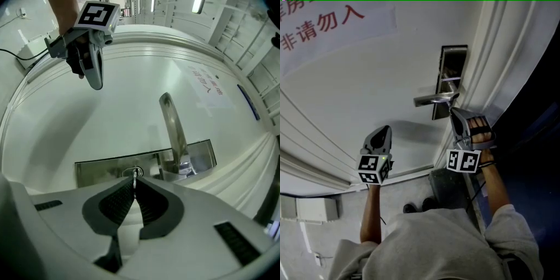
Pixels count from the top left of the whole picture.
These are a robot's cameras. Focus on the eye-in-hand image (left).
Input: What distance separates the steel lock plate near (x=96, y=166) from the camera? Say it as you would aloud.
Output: sixteen centimetres
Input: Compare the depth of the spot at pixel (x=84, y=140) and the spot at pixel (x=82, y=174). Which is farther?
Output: the spot at pixel (x=84, y=140)
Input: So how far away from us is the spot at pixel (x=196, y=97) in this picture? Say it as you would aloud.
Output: twenty-three centimetres
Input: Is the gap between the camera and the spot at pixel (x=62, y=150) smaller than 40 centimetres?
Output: yes
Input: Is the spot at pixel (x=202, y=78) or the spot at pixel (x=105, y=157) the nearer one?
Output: the spot at pixel (x=105, y=157)
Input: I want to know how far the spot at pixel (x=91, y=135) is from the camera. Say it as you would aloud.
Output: eighteen centimetres
